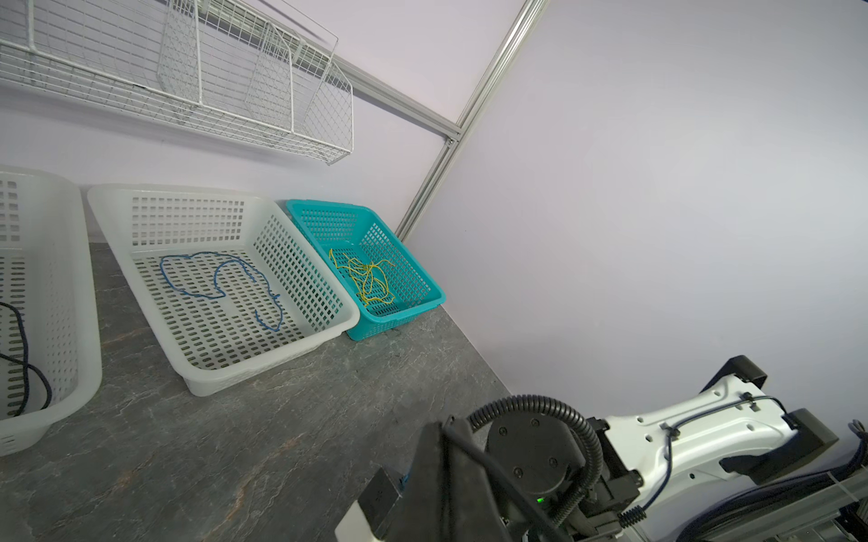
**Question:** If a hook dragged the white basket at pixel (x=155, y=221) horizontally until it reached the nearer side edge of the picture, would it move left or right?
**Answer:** left

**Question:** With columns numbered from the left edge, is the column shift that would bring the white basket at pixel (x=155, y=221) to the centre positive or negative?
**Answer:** positive

